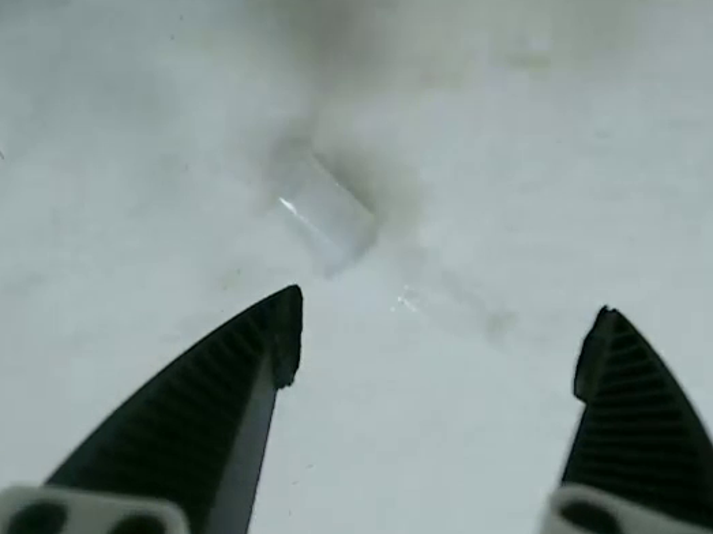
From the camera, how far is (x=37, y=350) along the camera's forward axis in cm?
17.9

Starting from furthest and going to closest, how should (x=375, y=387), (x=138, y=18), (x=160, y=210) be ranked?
(x=375, y=387) → (x=160, y=210) → (x=138, y=18)

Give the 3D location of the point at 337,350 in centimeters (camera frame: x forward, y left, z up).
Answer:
(20.0, 0.6, -2.7)

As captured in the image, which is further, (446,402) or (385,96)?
(446,402)

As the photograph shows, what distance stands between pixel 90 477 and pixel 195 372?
0.027 m

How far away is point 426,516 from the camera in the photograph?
26.4 cm

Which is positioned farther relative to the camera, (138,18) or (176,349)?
(176,349)

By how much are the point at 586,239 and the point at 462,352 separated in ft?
0.180

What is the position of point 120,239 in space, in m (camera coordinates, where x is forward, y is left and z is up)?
(0.164, 0.063, 0.008)

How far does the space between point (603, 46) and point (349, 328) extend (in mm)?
107

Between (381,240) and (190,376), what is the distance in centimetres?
8.4

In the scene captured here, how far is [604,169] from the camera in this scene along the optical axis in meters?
0.179

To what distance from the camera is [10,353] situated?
178mm

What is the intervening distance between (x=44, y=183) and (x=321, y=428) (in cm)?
12.2

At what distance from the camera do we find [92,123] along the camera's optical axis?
0.475 feet

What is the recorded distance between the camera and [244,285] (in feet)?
0.588

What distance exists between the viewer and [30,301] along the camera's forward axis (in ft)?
0.557

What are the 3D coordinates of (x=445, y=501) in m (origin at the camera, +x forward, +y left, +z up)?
(0.260, -0.037, -0.098)

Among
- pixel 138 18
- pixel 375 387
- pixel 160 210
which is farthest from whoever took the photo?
pixel 375 387

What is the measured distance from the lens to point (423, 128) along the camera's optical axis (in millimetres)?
161

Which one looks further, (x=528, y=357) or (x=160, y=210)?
(x=528, y=357)

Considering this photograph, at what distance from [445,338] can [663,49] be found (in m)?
0.105

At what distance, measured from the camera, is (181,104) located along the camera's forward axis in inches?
5.77
